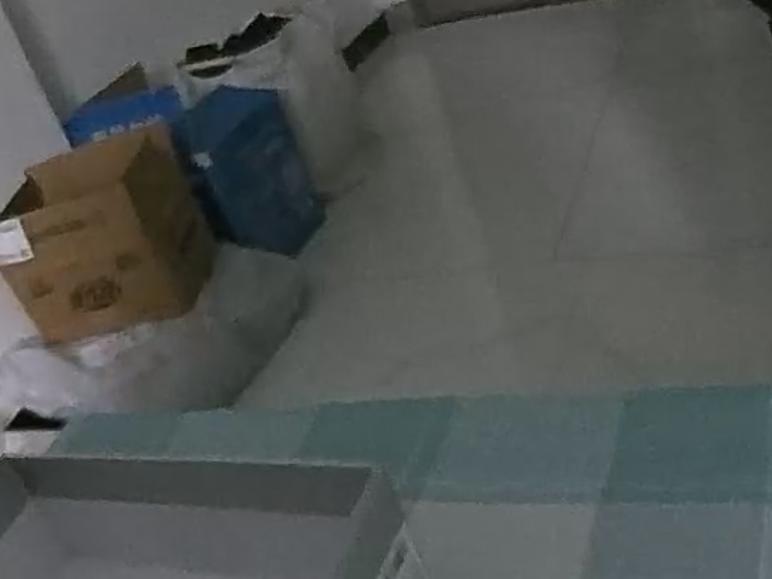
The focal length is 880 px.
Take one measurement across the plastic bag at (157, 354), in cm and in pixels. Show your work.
True size ~ 44.4 cm
Opposite edges: (31, 410), (304, 290)
Size in the image = sqrt((304 - 31)**2 + (410 - 290)**2) = 298 px
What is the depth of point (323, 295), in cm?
136.3
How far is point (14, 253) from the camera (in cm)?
112.0
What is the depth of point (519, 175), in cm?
148.6
